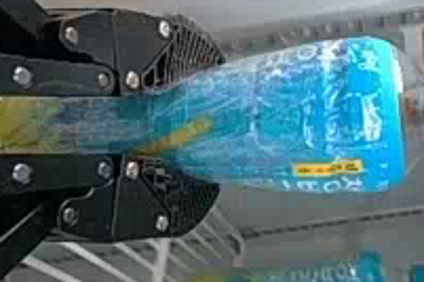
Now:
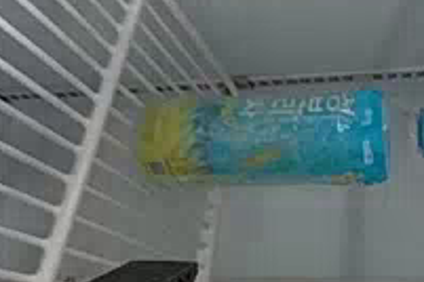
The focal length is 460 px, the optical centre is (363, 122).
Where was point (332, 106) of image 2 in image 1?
[341, 274]
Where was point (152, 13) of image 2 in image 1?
hidden
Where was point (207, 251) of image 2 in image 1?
out of view
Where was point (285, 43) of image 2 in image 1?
[287, 203]
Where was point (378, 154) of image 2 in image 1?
out of view
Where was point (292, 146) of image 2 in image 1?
out of view
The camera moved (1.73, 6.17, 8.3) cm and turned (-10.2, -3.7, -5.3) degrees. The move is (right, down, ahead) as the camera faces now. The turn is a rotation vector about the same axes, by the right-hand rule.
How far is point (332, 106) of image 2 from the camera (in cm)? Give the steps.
Match in image 1: (341, 274)
Lens distortion: small
Corrected for the turn = (341, 274) rotated by (10.2, 3.7, 5.3) degrees = (361, 186)
Shift in y = 186 - 106 = 80 px
Pixels from centre = 186 - 122 = 64 px
Depth = (focal length · move down - pixels from centre · move ahead) / shift = (460 · 6.17 - 64 · 8.3) / 80 = (2838.2 - 531.2) / 80 = 2307 / 80 = 28.8 cm
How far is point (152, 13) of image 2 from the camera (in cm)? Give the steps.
Match in image 1: hidden, so can't triangulate
Depth by eye ≈ 32.0 cm
